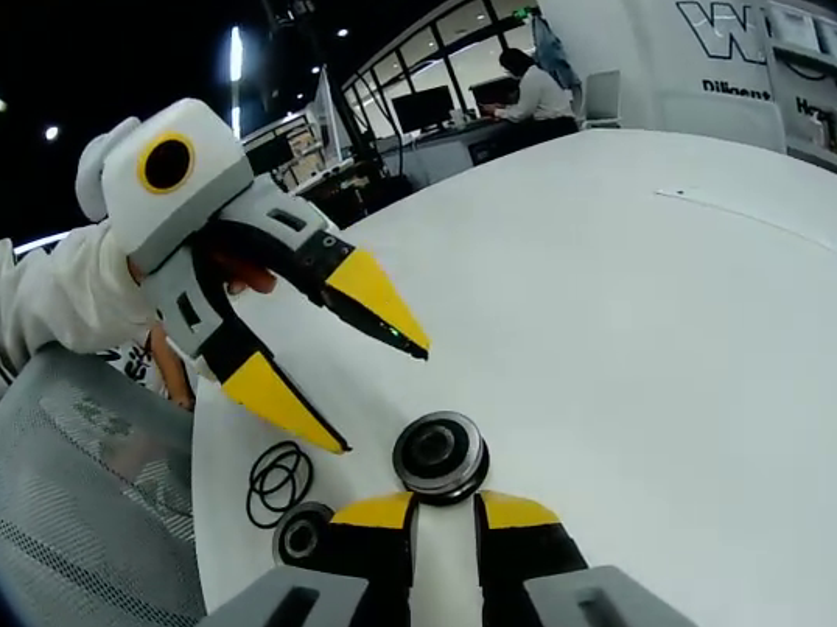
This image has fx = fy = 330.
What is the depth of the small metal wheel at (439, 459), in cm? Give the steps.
Actual size: about 3.9 cm
Edge pixels: (403, 482), (480, 434)
Size in the image = sqrt((480 - 403)^2 + (482 - 434)^2) = 91 px
Distance = focal length * actual size / size in the image = 330 * 3.9 / 91 = 14.1 cm
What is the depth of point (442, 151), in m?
2.02
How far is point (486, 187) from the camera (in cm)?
50.4
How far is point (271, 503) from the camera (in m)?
0.16
